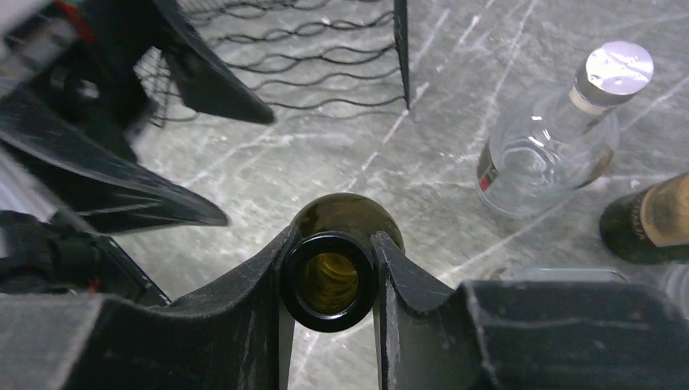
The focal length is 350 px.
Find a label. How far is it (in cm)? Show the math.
Pixel: (661, 205)
Opposite edges: (660, 184), (660, 246)
Apparent size = 246 - 184 = 62 px
Physical size: about 5.1 cm
Distance from the camera = focal length * physical size / apparent size = 350 * 5.1 / 62 = 28.8 cm
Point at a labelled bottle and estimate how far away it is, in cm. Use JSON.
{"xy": [328, 272], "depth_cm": 12.8}
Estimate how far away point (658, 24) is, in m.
0.416
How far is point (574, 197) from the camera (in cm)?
39.4
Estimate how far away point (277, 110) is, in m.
0.492
